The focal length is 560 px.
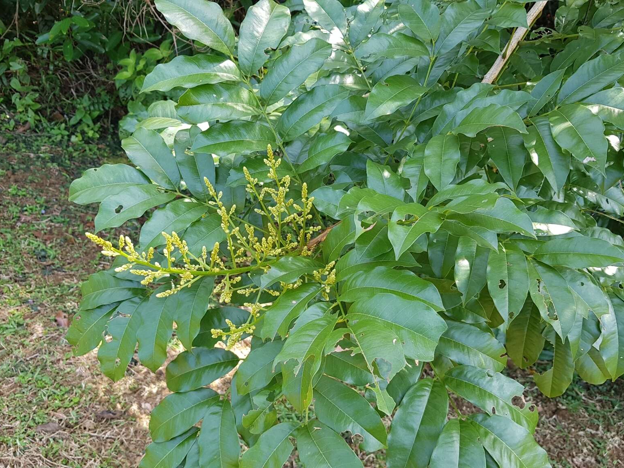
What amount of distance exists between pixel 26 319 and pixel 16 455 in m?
0.84

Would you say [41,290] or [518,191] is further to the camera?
[41,290]

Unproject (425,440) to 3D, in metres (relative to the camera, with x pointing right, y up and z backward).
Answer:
(0.20, -0.37, -1.01)

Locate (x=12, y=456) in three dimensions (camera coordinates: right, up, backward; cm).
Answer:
(-119, -89, -218)

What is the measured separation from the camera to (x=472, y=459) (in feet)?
3.18

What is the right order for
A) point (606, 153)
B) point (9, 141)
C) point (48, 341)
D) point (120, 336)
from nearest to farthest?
point (606, 153) < point (120, 336) < point (48, 341) < point (9, 141)

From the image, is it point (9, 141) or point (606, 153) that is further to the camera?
point (9, 141)

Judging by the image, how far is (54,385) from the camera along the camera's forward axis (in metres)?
2.53

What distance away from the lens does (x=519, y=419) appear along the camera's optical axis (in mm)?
1048

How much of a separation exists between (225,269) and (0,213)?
308cm

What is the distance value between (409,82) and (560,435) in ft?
7.97

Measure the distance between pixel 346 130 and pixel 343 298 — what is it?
0.54 m

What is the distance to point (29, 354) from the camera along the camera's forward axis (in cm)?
264

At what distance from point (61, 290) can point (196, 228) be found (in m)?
2.25

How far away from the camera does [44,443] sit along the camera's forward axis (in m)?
2.26

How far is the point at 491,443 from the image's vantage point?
3.30 feet

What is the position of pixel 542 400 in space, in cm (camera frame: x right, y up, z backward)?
(125, -90, -308)

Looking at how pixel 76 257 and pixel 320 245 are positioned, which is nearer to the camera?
pixel 320 245

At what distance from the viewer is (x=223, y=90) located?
1114 millimetres

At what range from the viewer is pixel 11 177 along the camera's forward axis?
384cm

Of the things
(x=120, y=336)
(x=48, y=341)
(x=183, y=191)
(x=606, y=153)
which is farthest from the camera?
(x=48, y=341)

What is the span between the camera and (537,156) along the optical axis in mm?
1090

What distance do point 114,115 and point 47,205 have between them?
1.37 meters
